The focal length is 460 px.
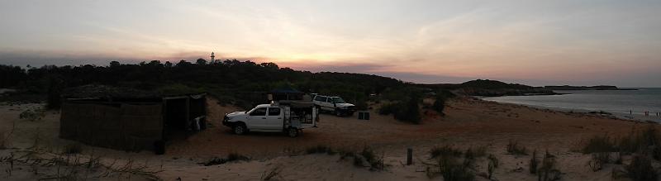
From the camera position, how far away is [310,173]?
34.8 ft

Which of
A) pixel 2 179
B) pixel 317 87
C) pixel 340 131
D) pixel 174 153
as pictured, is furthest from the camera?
pixel 317 87

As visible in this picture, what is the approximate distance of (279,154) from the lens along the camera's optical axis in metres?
15.7

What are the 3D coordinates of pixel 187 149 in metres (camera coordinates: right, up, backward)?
(-5.30, -2.17, -16.89)

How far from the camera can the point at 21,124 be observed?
786 inches

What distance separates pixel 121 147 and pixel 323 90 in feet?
119

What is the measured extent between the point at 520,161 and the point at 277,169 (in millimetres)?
6358

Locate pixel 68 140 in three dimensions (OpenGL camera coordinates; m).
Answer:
(-9.75, -1.87, -16.97)

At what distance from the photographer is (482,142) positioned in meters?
20.2

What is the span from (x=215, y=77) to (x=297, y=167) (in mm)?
68361

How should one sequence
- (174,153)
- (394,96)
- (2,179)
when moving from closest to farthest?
(2,179), (174,153), (394,96)

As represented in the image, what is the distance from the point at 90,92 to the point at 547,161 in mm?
36357

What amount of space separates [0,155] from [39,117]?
51.5 ft

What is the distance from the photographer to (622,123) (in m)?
36.1

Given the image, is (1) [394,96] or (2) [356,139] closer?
(2) [356,139]

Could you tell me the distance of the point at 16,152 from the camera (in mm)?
8961

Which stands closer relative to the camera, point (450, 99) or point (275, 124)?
point (275, 124)

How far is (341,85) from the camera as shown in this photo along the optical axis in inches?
2254

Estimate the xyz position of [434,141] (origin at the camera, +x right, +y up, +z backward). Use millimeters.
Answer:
(4618, -2281, -20328)

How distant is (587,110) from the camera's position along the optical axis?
2424 inches

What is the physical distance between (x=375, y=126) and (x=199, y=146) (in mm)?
12208

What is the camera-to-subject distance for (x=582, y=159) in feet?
37.1

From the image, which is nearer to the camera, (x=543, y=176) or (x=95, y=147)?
(x=543, y=176)
